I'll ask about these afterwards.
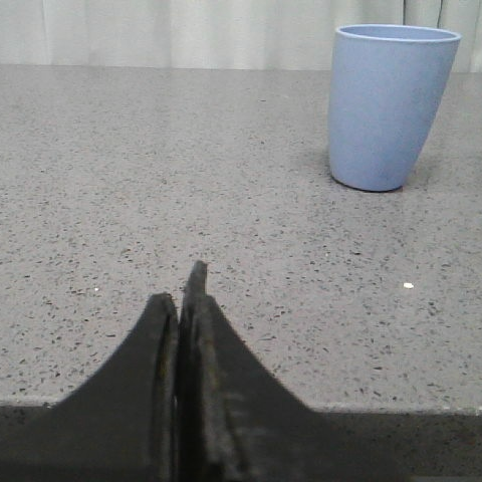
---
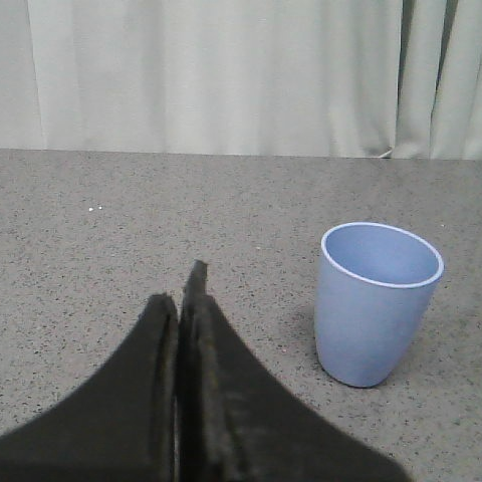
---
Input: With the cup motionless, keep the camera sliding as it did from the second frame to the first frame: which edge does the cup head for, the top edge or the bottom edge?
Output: the top edge
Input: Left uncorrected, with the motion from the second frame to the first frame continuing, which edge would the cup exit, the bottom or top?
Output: top
